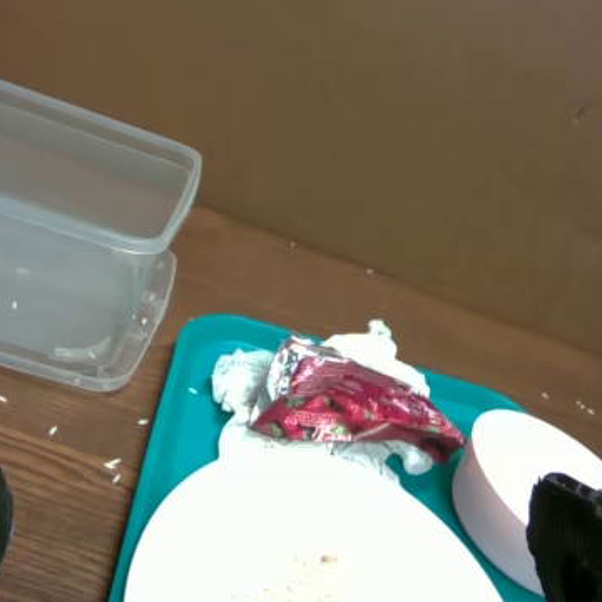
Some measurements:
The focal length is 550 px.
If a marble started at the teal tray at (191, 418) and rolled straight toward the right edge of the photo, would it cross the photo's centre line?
yes

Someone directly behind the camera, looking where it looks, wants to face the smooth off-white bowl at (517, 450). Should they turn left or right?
right

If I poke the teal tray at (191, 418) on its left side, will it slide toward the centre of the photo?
yes

